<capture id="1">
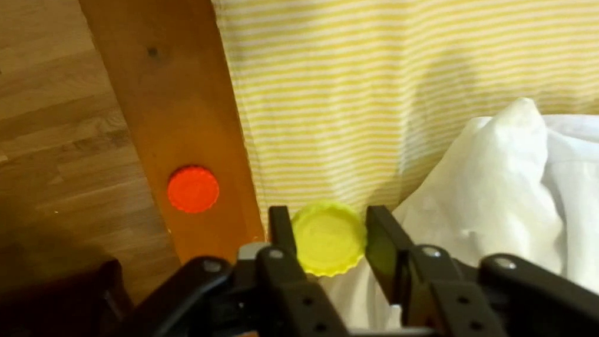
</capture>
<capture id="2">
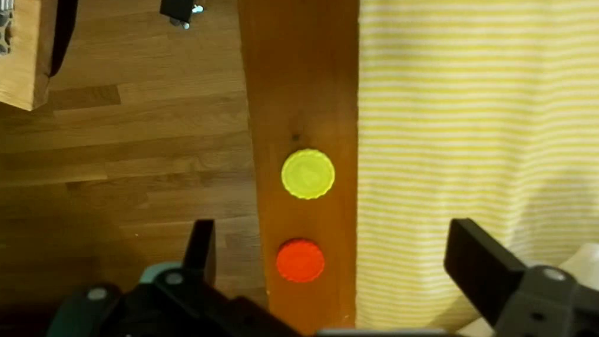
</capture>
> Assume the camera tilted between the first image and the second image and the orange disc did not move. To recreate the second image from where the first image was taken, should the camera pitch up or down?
up
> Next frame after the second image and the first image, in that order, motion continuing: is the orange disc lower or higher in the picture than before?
higher
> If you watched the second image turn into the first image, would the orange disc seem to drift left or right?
left
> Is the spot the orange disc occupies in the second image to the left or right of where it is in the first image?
right
